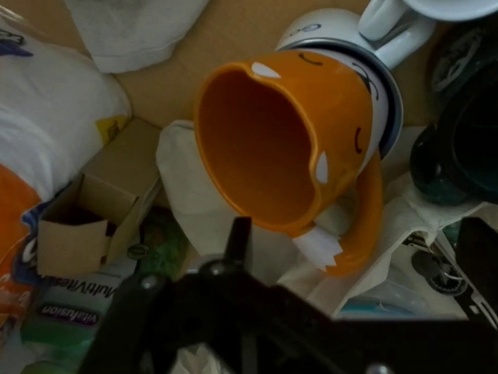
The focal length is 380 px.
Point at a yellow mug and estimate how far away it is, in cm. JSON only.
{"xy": [289, 155], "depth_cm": 21.8}
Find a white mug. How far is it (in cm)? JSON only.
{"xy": [335, 25], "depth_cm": 22.9}
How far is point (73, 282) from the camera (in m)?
0.331
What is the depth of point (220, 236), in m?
0.369
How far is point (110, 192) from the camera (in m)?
0.286
